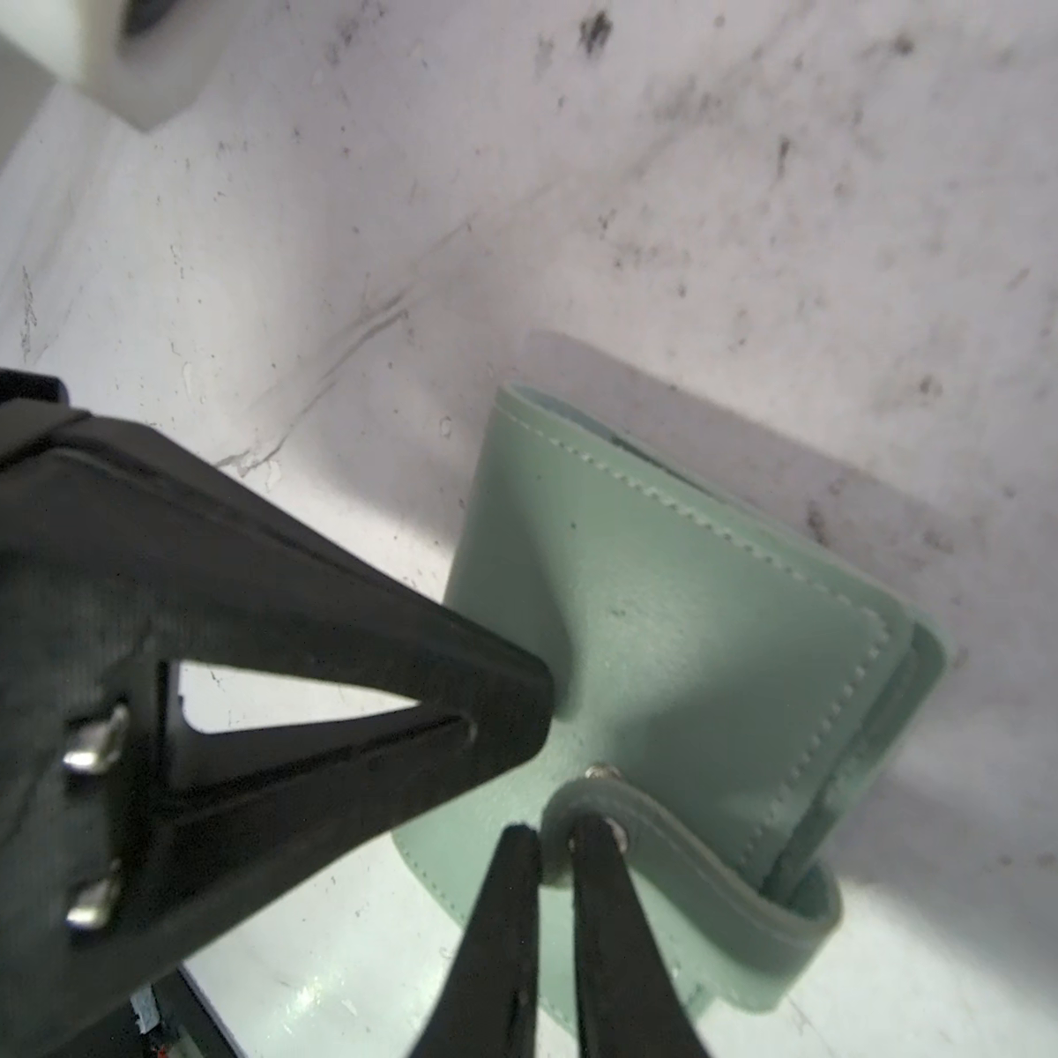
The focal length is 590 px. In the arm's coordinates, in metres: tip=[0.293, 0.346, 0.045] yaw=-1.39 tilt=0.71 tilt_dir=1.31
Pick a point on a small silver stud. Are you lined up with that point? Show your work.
Small silver stud: pixel (595, 773)
Where the gripper would land if lowered straight down: (635, 773)
Error right in the picture ≈ -0.001 m
Error up in the picture ≈ 0.007 m
Picture right, in the arm's axes = (cos(yaw), sin(yaw)) = (cos(-1.39), sin(-1.39)) = (0.180, -0.984)
Picture up, in the arm's axes = (-sin(yaw), cos(yaw)) = (0.984, 0.180)
Move = error right × picture right + error up × picture up = -0.001 × (0.180, -0.984) + 0.007 × (0.984, 0.180) = (0.007, 0.002) m
New position = tip + move = (0.293, 0.346) + (0.007, 0.002) = (0.300, 0.348) m
Length of the move = √(0.007² + 0.002²) = 0.007 m
Lined up (within 0.02 m)? 0.007 < 0.02, so yes
